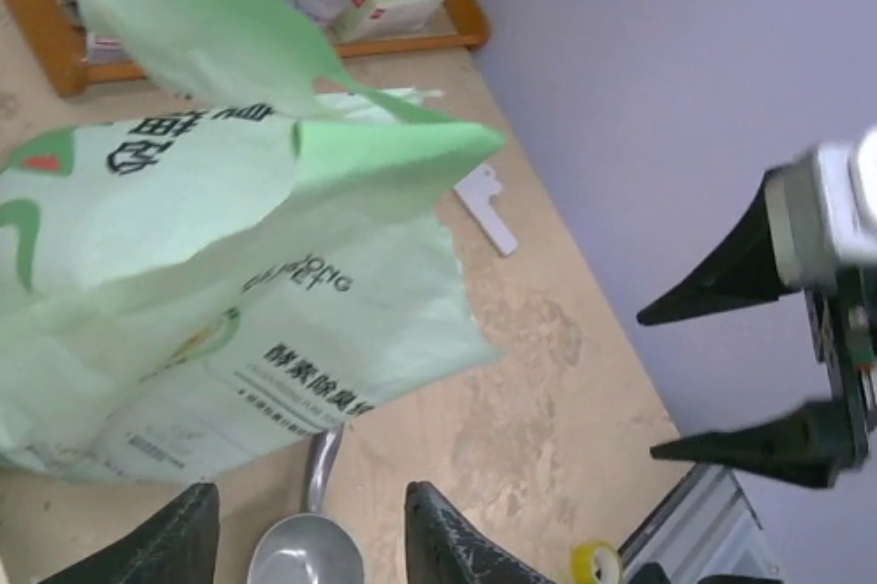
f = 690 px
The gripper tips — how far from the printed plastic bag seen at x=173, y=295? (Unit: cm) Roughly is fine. 9 centimetres
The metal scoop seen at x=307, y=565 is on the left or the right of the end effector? Left
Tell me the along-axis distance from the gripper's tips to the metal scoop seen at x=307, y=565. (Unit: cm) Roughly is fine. 14 centimetres
